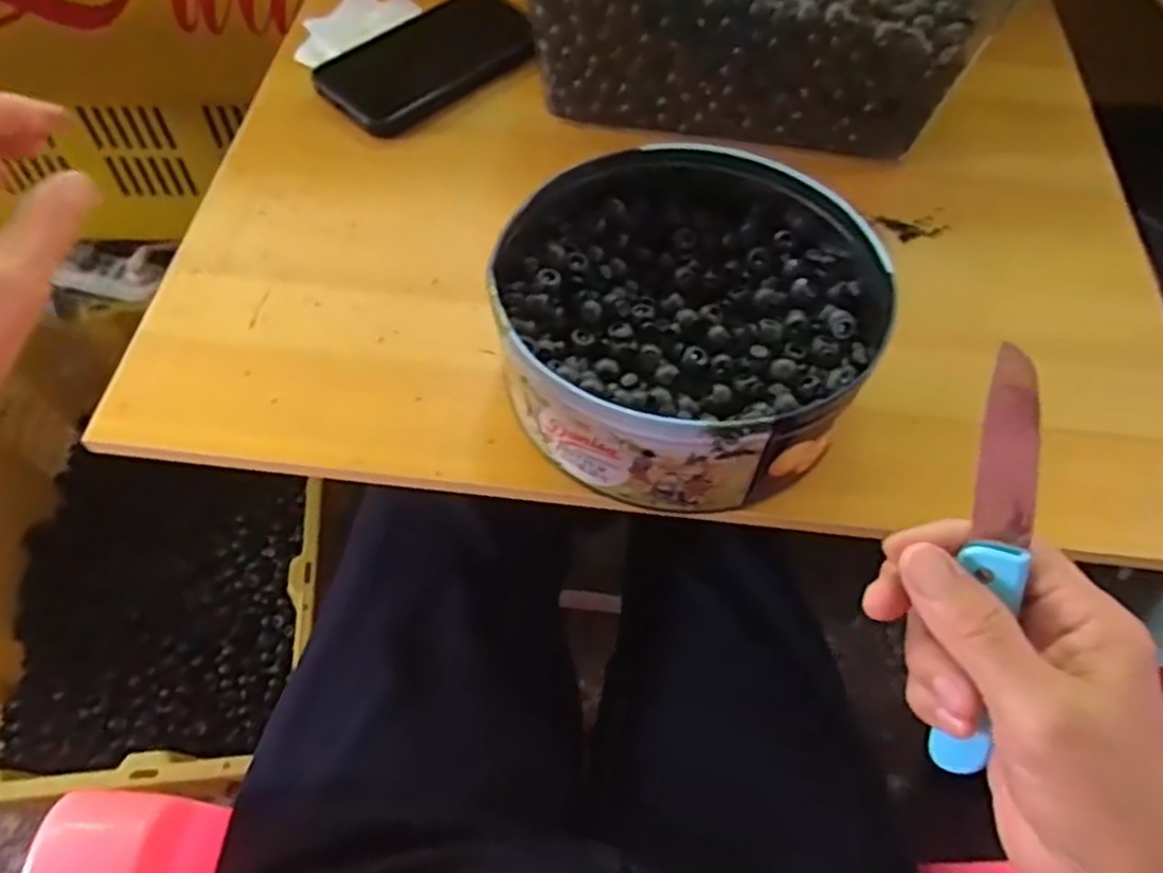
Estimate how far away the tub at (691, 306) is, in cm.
43.1
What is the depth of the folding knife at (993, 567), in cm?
28.4
